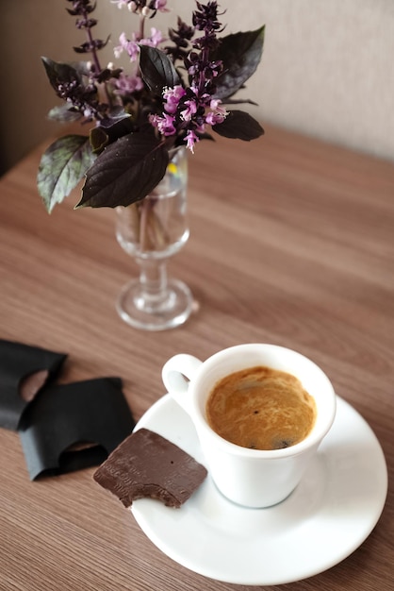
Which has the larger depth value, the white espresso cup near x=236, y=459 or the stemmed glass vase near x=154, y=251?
The stemmed glass vase
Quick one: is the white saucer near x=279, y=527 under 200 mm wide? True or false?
True
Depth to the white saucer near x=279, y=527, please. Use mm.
506 mm
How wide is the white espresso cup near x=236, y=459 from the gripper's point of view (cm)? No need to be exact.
7 cm
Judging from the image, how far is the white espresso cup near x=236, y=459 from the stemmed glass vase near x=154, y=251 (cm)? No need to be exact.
16 cm
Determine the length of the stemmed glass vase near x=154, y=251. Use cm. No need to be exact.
10 cm
